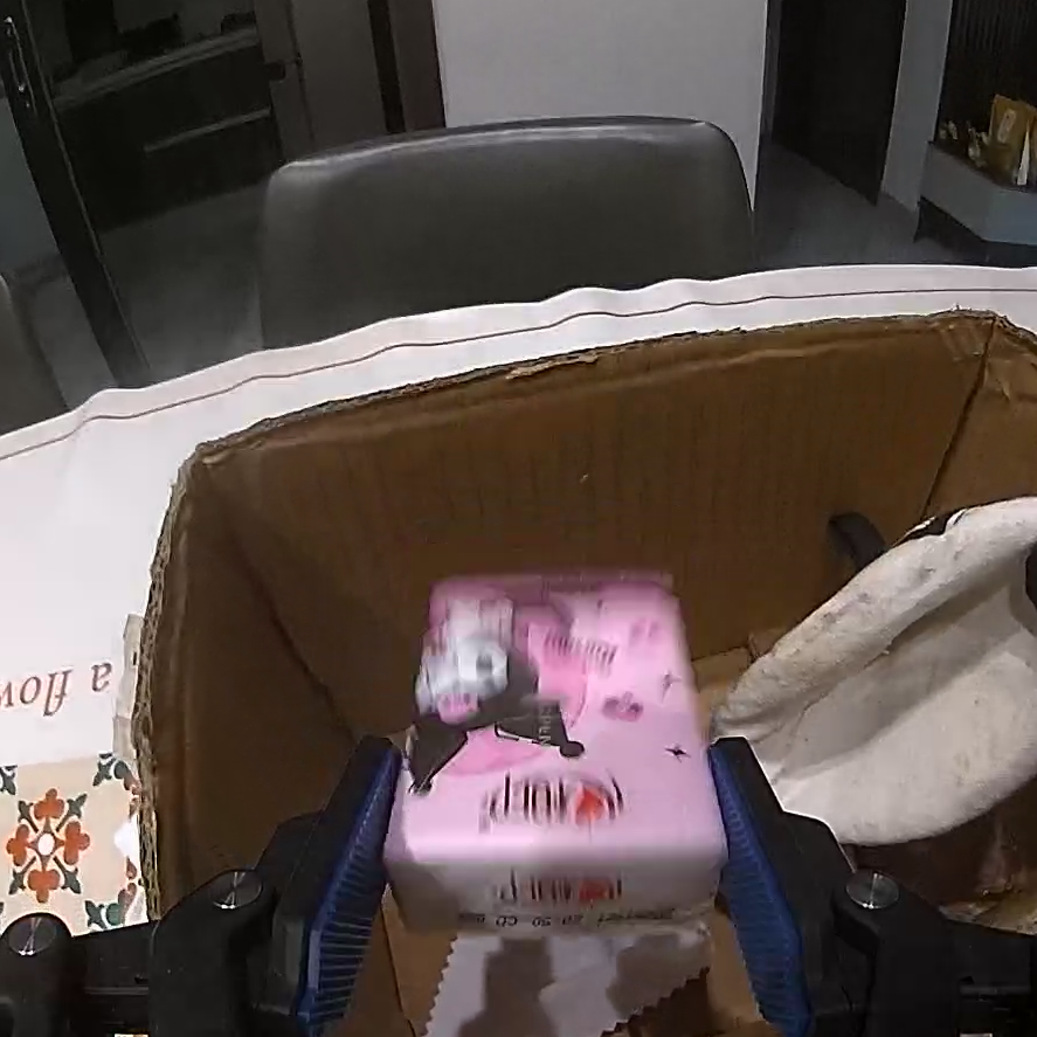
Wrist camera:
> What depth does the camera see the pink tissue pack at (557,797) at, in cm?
10.4 cm
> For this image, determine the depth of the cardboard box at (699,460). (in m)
0.192 m
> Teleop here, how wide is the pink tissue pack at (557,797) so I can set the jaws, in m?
0.047 m
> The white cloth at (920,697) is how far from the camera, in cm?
13.9 cm
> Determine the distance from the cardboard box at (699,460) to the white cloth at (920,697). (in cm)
8.7 cm
